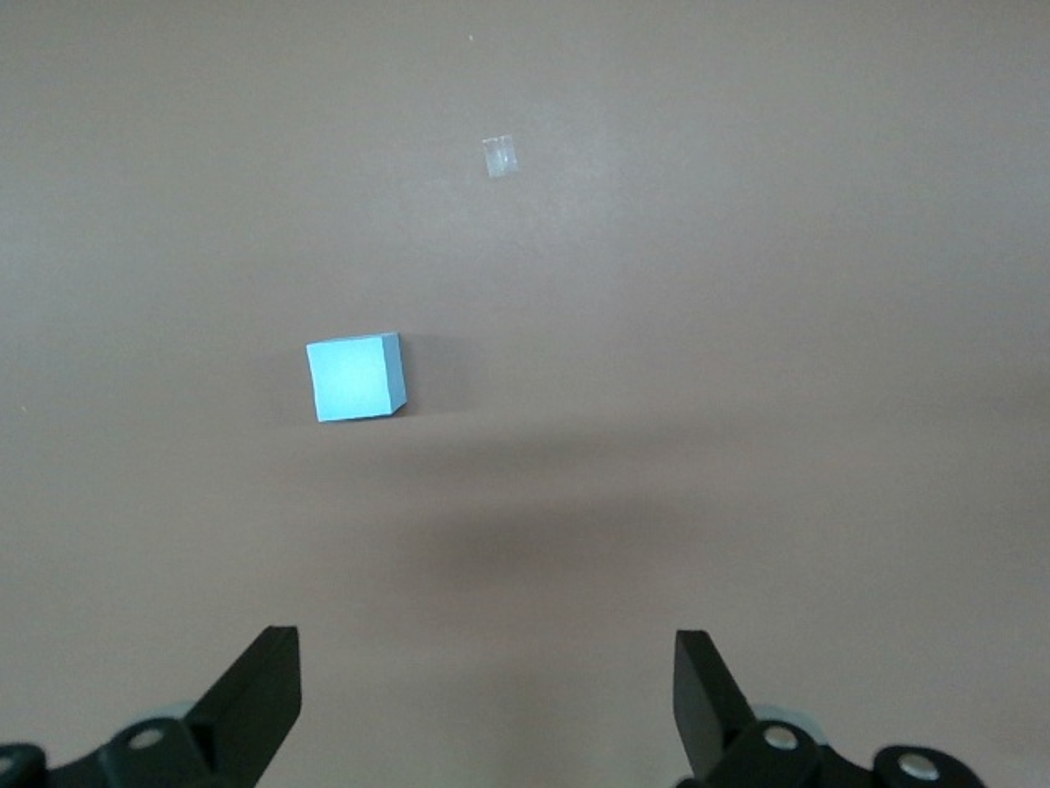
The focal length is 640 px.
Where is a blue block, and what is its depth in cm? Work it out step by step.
Location: (355, 370)
Endpoints: (314, 383), (402, 372)
Span in pixels = √((402 - 314)² + (383 - 372)²) = 89 px
Real span ≈ 6.9 cm
Distance = focal length · real span / span in pixels = 640 · 6.9 / 89 = 49.6 cm
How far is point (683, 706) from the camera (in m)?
0.140
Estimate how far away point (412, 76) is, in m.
0.498
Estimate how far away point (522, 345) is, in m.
0.540
